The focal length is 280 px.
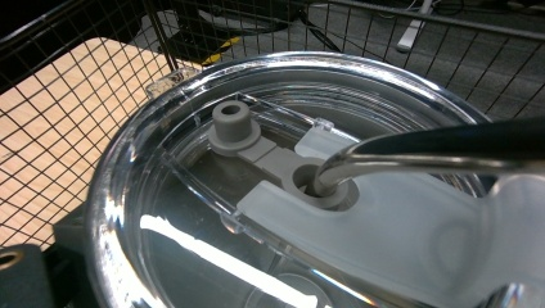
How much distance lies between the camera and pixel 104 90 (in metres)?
0.393

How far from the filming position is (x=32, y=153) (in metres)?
0.332

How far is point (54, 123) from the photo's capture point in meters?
0.351

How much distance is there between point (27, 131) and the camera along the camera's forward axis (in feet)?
1.127

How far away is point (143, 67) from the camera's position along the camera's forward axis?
1.353 feet

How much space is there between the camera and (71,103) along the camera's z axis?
1.236ft
